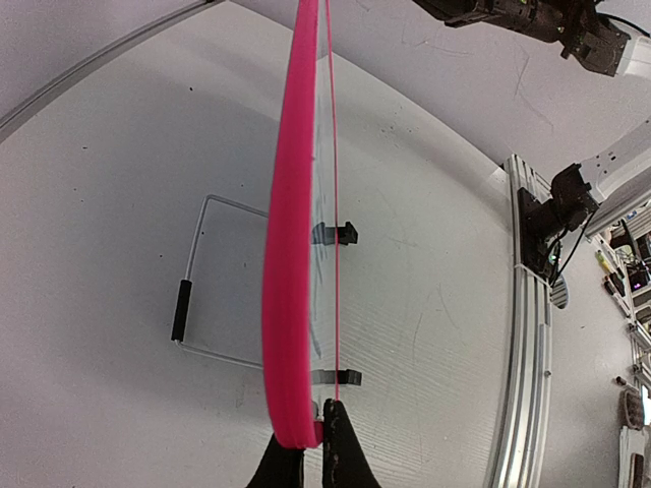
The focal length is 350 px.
the depth at the black grip at x=182, y=310 (metres)? Tell me briefly.

0.284 m, roughly.

What depth does the camera see the spot at x=409, y=205 at (metres)? Tell me briefly.

Estimated at 0.475 m.

Is the spot at x=98, y=183 nearer than 0.7 m to the camera or not? True or false?

True.

What's the depth to the spot at x=136, y=316 (metres)? Tell me briefly.

Somewhere near 0.269 m.

How far does the spot at x=437, y=414 lie from the point of view of this shot (metres)? Answer in a sentence.

The depth is 0.336 m.

distance camera the spot at x=463, y=96
[metres] Tell me briefly.

Maybe 0.615 m.

Pick the farther one: the spot at x=381, y=88 or the spot at x=59, y=65. Tell me briefly.

The spot at x=381, y=88.

Could you work out the distance between the spot at x=98, y=183 and the black grip at x=182, y=310 (metres)? Tell me briefly.

0.165 m or so.

